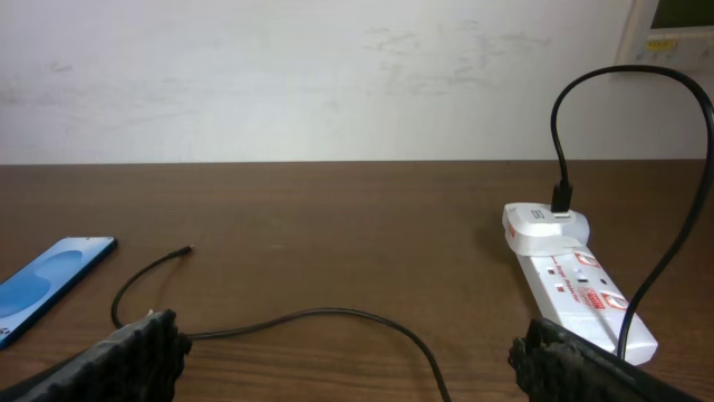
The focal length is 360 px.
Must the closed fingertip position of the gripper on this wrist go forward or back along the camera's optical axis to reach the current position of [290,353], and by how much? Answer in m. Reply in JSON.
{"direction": "forward", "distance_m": 0.199}

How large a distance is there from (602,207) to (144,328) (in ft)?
1.751

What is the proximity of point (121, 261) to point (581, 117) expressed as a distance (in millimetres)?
672

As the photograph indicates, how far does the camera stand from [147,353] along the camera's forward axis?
8.0 centimetres

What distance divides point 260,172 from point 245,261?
0.240 m

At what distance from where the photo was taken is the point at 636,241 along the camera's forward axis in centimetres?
39.8

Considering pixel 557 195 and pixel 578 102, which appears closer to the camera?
pixel 557 195

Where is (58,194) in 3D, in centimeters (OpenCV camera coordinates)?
(-47.3, -0.8, 57.5)

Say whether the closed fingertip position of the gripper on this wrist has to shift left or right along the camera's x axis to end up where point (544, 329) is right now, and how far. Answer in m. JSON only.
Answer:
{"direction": "right", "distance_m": 0.045}

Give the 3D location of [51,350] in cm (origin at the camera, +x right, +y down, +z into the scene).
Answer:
(-25.8, 12.8, 30.6)

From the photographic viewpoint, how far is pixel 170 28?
1.813 ft

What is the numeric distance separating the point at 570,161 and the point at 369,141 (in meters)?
0.332

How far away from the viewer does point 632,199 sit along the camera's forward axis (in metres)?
0.478

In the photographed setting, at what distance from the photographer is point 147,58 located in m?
0.578

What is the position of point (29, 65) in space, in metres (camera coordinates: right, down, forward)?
(-0.542, -0.225, 0.600)

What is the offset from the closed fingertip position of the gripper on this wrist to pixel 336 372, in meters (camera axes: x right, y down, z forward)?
(-0.013, 0.097, 0.182)

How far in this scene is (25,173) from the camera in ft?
2.177

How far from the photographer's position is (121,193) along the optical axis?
0.567 m

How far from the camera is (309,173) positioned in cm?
60.0

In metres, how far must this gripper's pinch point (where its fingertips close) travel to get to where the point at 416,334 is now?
0.229

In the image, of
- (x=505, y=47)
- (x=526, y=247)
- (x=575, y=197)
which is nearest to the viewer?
(x=526, y=247)

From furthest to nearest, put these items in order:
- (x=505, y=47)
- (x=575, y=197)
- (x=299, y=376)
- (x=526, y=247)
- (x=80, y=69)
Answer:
1. (x=80, y=69)
2. (x=505, y=47)
3. (x=575, y=197)
4. (x=526, y=247)
5. (x=299, y=376)

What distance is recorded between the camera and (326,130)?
0.610 m

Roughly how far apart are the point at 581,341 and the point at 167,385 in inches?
3.78

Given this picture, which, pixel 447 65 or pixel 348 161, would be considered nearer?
pixel 447 65

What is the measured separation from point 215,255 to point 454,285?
26.5 cm

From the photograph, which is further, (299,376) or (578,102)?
(578,102)
